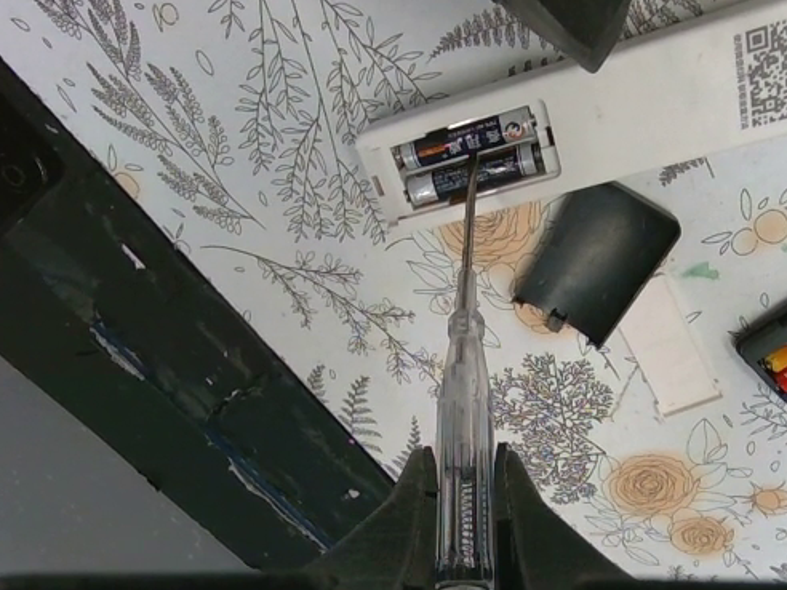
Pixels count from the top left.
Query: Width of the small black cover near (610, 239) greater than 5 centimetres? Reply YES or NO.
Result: NO
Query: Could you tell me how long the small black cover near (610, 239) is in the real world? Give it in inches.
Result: 2.3 inches
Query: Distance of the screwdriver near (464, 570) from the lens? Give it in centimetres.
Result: 10.4 centimetres
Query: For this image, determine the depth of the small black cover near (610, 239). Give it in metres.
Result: 0.216 metres
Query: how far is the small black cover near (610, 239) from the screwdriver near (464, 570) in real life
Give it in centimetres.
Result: 14.6 centimetres
